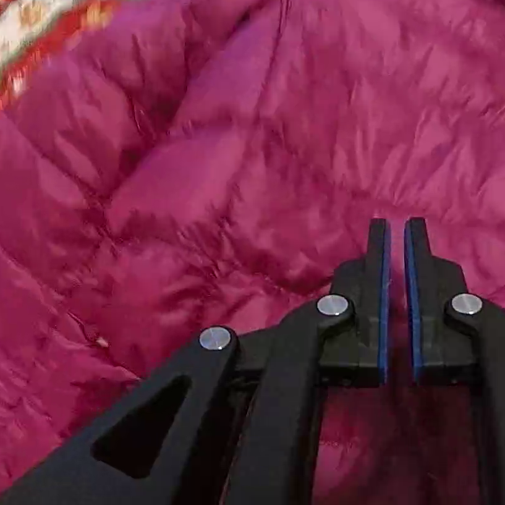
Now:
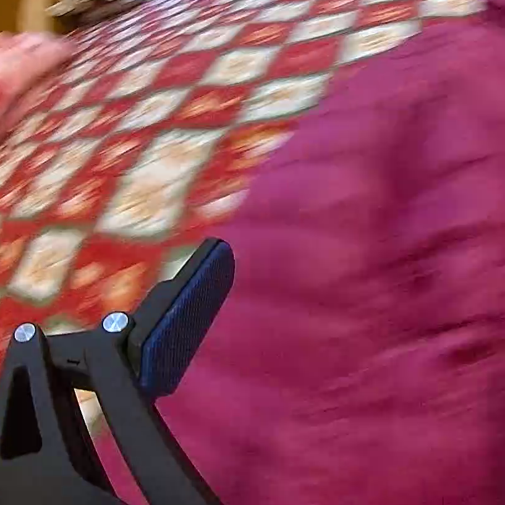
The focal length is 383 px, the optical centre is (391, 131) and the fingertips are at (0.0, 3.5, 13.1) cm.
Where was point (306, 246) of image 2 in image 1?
[36, 175]
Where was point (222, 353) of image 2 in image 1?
out of view
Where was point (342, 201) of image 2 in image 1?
[88, 125]
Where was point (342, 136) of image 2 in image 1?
[133, 35]
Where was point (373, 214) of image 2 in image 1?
[117, 155]
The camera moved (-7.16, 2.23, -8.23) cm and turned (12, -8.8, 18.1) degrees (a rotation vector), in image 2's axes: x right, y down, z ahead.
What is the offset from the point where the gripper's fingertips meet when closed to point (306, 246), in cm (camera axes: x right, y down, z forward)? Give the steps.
Match in image 1: (36, 175)
Lens distortion: too large to triangulate
Depth ≈ 19.8 cm
Right of the camera ≈ -4.7 cm
Down from the camera ≈ 6.3 cm
Offset = (right, down, depth) − fingertips = (-4.7, 6.3, 19.8) − (0.0, 3.5, 13.1) = (-4.7, 2.8, 6.7) cm
If I closed now, would that point be between the fingertips? no
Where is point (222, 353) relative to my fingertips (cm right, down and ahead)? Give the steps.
Match in image 1: out of view, so can't triangulate
Depth ≈ 16.5 cm
Right of the camera ≈ -9.1 cm
Down from the camera ≈ 11.9 cm
Offset = (right, down, depth) − fingertips = (-9.1, 11.9, 16.5) − (0.0, 3.5, 13.1) = (-9.1, 8.4, 3.4) cm
If I closed now, would that point be between the fingertips? no
